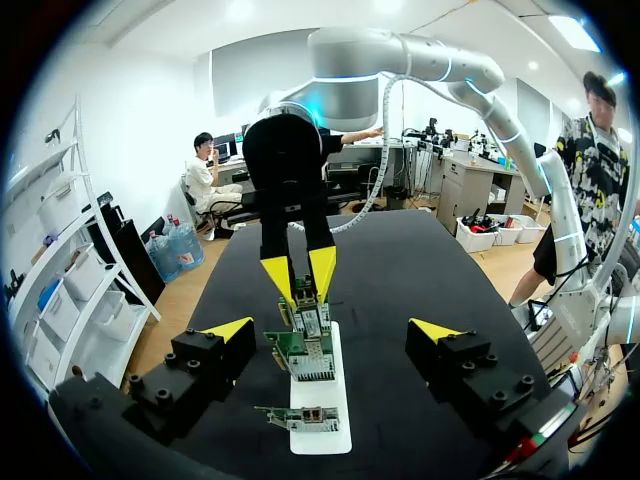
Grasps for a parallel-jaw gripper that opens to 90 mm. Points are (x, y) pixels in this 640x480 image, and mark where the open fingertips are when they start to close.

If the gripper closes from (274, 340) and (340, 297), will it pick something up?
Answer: Yes

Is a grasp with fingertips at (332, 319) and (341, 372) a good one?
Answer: No

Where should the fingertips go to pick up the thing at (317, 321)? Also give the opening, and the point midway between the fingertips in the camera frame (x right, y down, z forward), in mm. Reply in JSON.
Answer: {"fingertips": [[282, 330], [336, 308]], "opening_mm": 58, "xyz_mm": [-19, 72, 193]}

